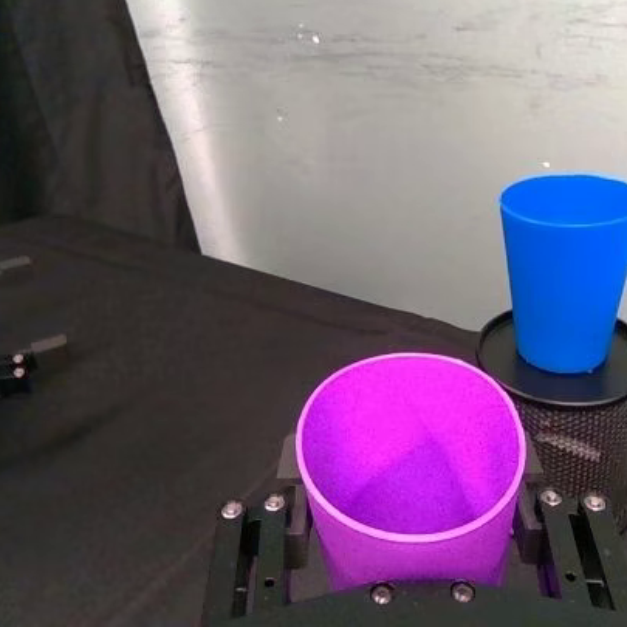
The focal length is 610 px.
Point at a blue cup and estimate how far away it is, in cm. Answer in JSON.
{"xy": [568, 240], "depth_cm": 25.1}
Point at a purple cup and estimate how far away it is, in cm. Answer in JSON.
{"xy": [411, 440], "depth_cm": 16.3}
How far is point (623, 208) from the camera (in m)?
0.28
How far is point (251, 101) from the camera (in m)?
0.93
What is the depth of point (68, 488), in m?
0.38
